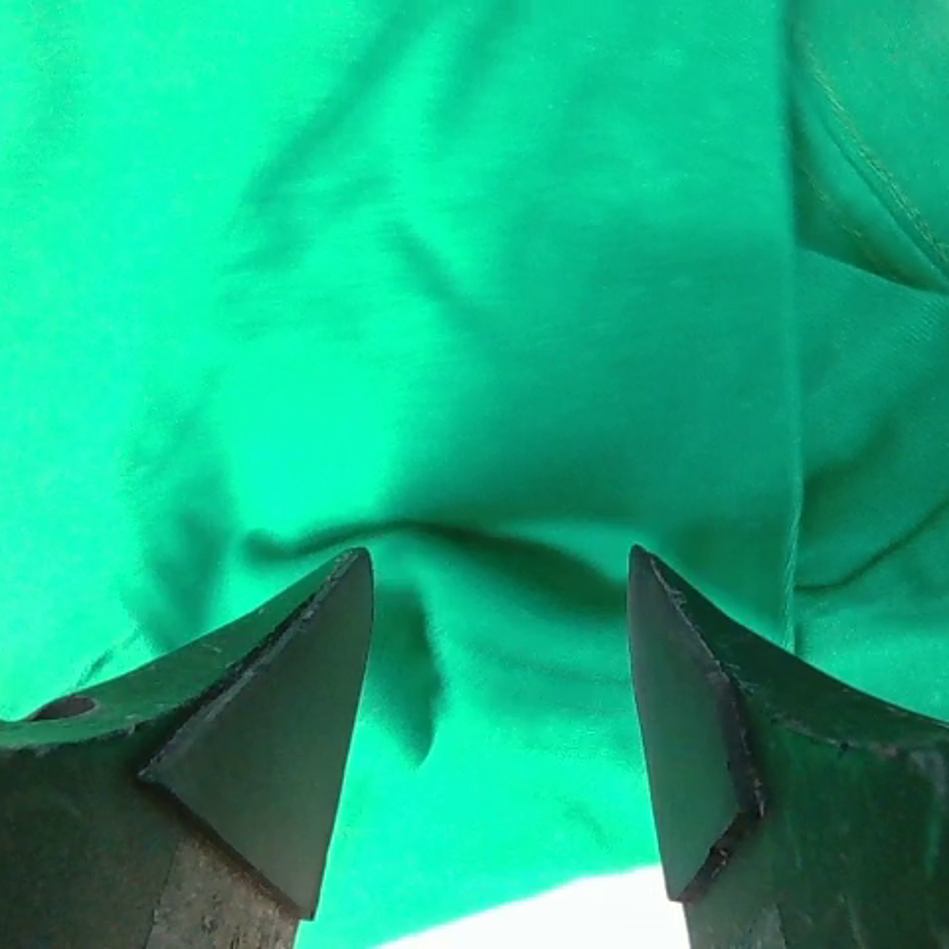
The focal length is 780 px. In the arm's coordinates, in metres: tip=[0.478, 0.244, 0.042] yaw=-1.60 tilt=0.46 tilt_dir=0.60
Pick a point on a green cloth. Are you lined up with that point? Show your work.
Green cloth: at (497, 295)
Where the gripper would land: (517, 529)
Gap right in the image: about -0.003 m
Gap up in the image: about 0.049 m
Image right, in the arm's axes = (cos(yaw), sin(yaw)) = (cos(-1.60), sin(-1.60)) = (-0.029, -1.000)
Image up, in the arm's axes = (-sin(yaw), cos(yaw)) = (1.000, -0.029)
Move = gap right * image right + gap up * image up = -0.003 * (-0.029, -1.000) + 0.049 * (1.000, -0.029) = (0.049, 0.002) m
Target = tip + move = (0.478, 0.244) + (0.049, 0.002) = (0.527, 0.246) m
Length of the move = sqrt(0.049^2 + 0.002^2) = 0.049 m
Lined up (within 0.02 m)? 0.049 >= 0.02, so no
